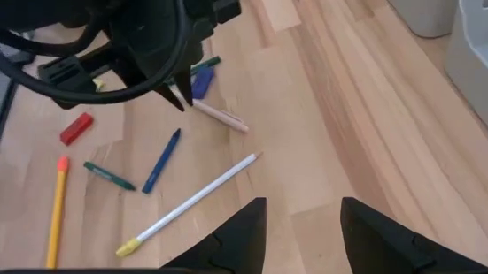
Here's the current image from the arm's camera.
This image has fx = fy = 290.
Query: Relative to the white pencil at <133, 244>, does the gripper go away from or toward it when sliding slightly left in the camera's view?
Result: toward
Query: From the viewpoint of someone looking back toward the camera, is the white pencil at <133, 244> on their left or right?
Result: right
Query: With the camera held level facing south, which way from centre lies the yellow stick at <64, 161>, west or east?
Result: east
